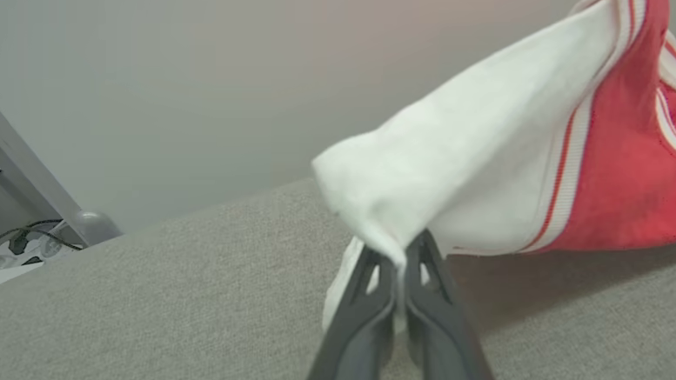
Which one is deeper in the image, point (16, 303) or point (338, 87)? It's point (338, 87).
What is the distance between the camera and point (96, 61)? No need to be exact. I'd say 49 centimeters.
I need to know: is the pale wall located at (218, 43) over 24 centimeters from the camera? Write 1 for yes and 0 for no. 1
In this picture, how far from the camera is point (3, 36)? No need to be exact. Close to 46 centimeters.
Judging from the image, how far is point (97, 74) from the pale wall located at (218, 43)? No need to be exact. That's roughly 14 centimeters.
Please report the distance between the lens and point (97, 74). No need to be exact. It's 50 centimeters away.
